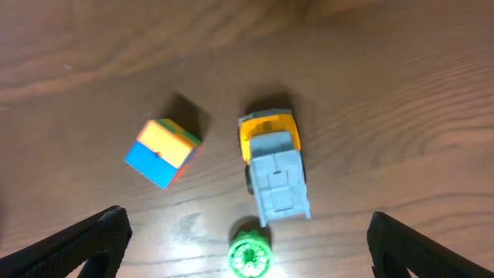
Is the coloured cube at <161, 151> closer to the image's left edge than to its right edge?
yes
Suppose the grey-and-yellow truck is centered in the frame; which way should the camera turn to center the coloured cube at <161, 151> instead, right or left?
left
